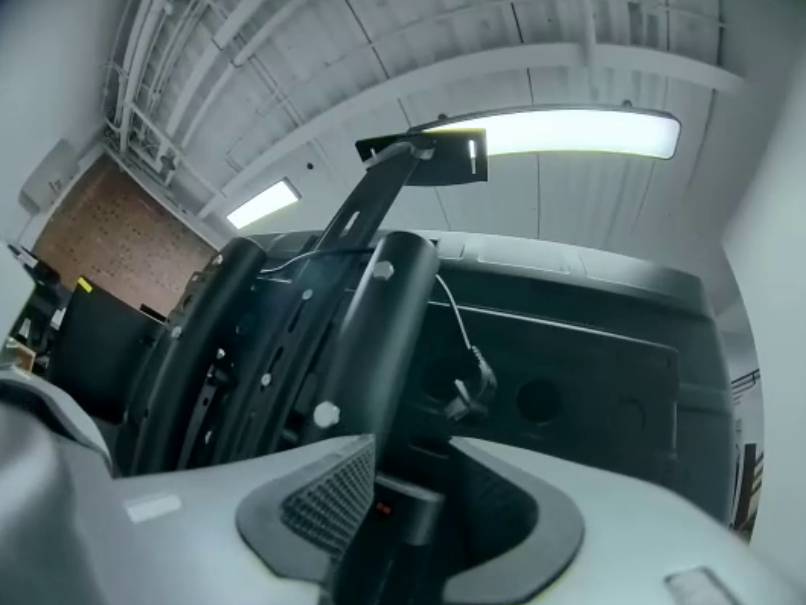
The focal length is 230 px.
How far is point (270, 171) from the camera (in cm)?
164.7
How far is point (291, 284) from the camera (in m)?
0.228
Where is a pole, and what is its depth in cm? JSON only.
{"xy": [378, 339], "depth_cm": 12.5}
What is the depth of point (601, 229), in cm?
127.4
